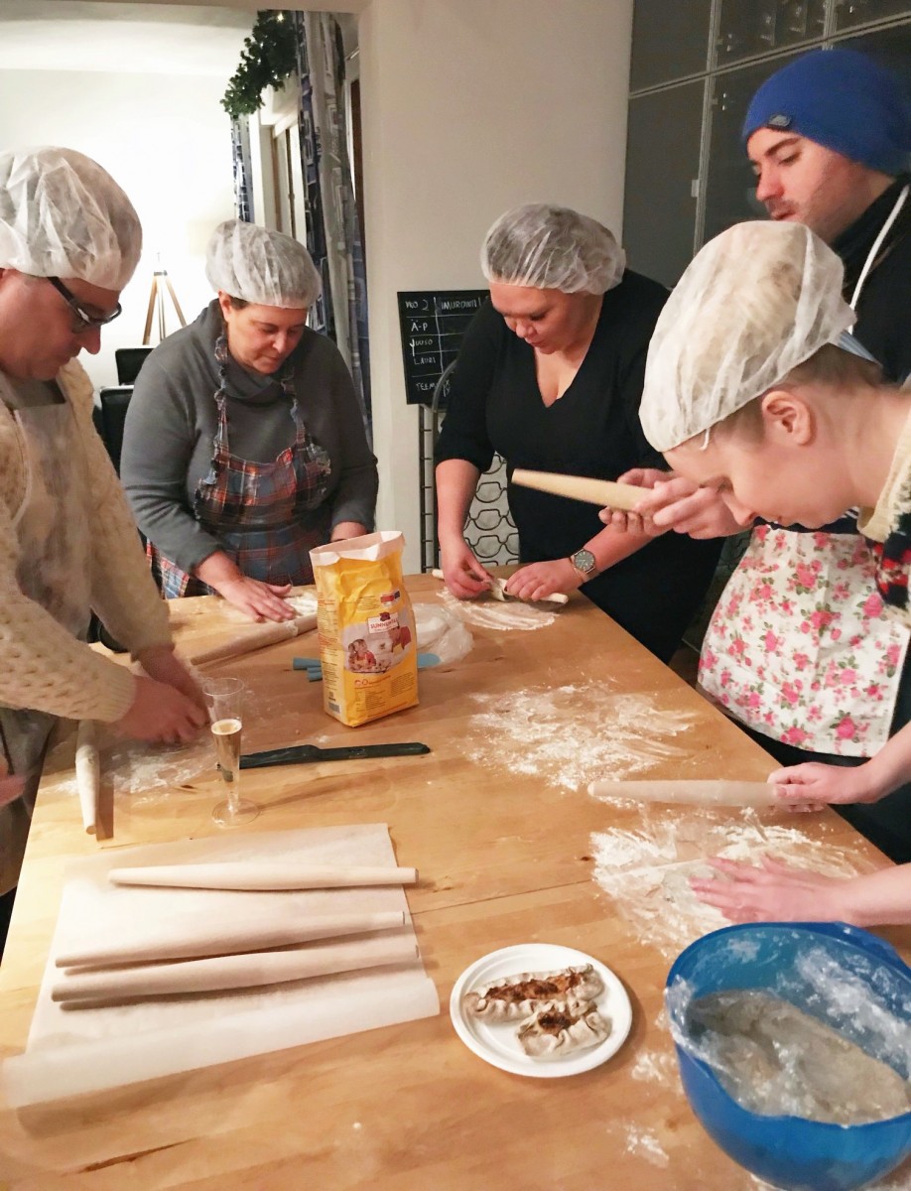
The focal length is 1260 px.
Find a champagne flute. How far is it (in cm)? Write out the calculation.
Position in the image: (228, 746)
Endpoints: (221, 678), (236, 826)
Size in the image = sqrt((236 - 221)^2 + (826 - 678)^2) = 149 px
True size: about 18.9 cm
Distance from the camera = focal length * true size / size in the image = 1260 * 18.9 / 149 = 159.8 cm
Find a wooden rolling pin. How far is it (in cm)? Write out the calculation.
Position in the image: (230, 971)
Endpoints: (52, 995), (416, 946)
Size in the image = sqrt((416 - 52)^2 + (995 - 946)^2) = 367 px
True size: about 38.4 cm
Distance from the camera = focal length * true size / size in the image = 1260 * 38.4 / 367 = 131.8 cm
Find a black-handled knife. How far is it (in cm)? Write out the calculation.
Position in the image: (331, 752)
Endpoints: (240, 760), (429, 748)
Size in the image = sqrt((429 - 240)^2 + (760 - 748)^2) = 189 px
True size: about 25.7 cm
Distance from the camera = focal length * true size / size in the image = 1260 * 25.7 / 189 = 171.3 cm
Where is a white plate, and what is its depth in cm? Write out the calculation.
Position in the image: (506, 1031)
Endpoints: (449, 1002), (630, 1019)
Size in the image = sqrt((630 - 449)^2 + (1019 - 1002)^2) = 182 px
True size: about 18.4 cm
Distance from the camera = focal length * true size / size in the image = 1260 * 18.4 / 182 = 127.4 cm
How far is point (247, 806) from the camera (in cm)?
161.2
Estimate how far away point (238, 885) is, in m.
1.43
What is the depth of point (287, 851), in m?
1.51
